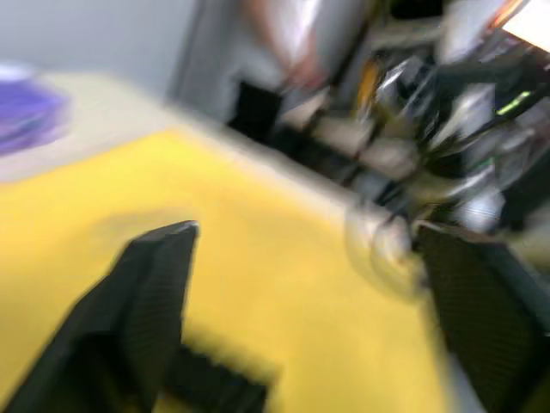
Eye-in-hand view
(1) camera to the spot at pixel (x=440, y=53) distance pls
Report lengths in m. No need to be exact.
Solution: 0.18 meters
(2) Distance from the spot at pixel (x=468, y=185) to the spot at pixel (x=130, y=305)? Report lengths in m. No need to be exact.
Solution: 0.30 meters
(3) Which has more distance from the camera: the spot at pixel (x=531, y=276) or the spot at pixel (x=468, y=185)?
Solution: the spot at pixel (x=468, y=185)
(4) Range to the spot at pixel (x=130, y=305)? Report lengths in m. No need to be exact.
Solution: 0.06 meters
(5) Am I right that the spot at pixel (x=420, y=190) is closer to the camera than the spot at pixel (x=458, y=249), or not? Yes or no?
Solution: no
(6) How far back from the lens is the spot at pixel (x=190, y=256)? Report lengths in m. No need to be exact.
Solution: 0.10 meters
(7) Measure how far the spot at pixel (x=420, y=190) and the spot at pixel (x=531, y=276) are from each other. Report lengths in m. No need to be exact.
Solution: 0.25 meters
